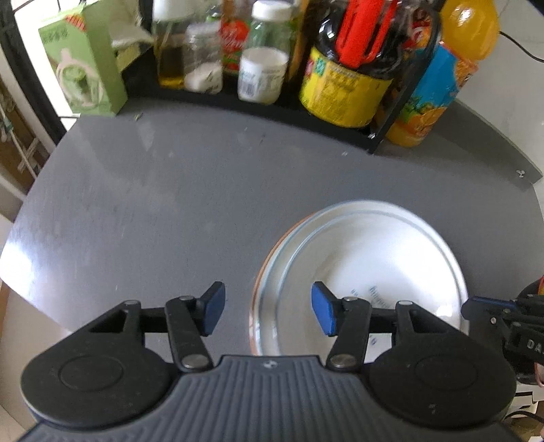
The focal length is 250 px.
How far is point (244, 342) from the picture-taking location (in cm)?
20.3

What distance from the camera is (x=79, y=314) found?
0.184m

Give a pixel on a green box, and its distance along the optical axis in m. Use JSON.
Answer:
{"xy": [88, 58], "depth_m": 0.187}

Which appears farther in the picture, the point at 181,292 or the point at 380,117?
the point at 380,117

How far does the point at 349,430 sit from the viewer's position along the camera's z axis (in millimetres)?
36

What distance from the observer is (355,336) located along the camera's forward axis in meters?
0.072

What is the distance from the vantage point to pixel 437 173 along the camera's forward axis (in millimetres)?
321

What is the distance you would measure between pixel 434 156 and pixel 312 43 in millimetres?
257

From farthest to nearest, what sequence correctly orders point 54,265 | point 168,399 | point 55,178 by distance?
point 55,178, point 54,265, point 168,399

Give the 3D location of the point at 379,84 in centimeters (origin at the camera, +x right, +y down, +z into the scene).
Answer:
(11.8, -15.3, 22.2)

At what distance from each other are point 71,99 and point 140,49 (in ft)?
0.447

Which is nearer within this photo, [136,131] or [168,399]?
[168,399]

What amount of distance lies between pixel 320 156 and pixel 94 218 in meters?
0.268

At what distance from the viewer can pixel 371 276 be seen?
0.231 meters

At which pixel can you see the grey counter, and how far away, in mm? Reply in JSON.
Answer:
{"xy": [153, 211], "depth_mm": 237}

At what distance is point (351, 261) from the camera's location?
0.233 m

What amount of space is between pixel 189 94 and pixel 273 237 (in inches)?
8.52

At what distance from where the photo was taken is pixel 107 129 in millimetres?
270

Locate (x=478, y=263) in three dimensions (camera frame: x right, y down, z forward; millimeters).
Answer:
(303, 53, 272)
